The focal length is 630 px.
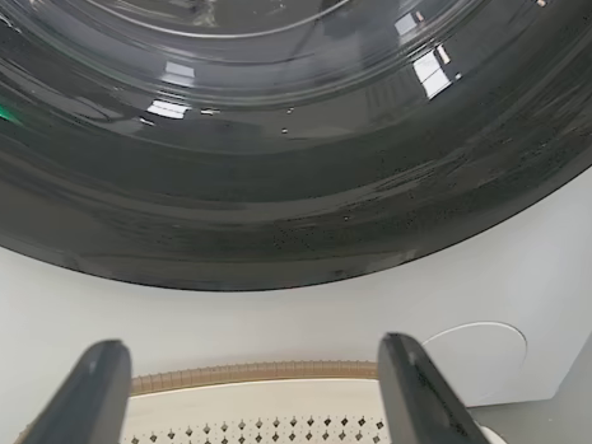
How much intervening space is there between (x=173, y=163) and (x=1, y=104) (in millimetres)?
82

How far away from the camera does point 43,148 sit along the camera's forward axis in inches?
11.50

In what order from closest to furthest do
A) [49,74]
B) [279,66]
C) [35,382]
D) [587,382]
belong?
1. [49,74]
2. [279,66]
3. [35,382]
4. [587,382]

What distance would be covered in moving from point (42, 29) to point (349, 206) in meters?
0.172

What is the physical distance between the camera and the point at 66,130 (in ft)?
0.964

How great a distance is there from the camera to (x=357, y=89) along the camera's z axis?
331mm

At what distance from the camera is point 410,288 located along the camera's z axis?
43.1 cm

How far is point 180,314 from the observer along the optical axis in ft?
1.335

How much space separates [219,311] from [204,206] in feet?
0.372

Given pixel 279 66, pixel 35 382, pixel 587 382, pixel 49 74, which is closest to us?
pixel 49 74

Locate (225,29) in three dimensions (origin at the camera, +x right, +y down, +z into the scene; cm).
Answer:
(-3.6, -9.9, 33.0)

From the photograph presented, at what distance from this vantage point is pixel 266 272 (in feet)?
1.153

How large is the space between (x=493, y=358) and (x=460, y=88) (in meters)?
0.262

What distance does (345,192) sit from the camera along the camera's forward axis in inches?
12.87

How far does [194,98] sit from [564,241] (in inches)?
10.48

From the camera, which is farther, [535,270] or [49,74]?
[535,270]

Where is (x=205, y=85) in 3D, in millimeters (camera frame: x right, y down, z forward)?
(-46, -69, 324)

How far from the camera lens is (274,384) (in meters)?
0.419

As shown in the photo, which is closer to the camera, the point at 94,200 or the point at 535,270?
the point at 94,200

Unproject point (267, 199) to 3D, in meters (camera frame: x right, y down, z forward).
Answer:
(-0.014, -0.011, 0.323)

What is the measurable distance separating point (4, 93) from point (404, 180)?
196 millimetres

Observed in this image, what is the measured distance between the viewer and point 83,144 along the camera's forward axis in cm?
29.7

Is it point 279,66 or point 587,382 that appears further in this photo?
point 587,382
